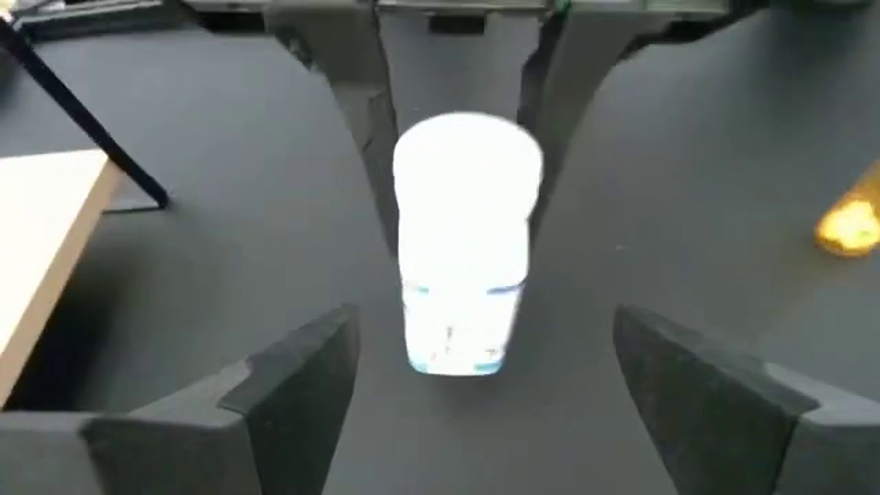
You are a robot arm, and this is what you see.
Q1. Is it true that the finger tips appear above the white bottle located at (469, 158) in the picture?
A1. no

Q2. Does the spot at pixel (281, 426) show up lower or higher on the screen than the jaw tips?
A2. lower

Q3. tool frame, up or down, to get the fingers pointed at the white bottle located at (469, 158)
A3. up

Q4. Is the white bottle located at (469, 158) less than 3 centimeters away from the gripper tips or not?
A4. no

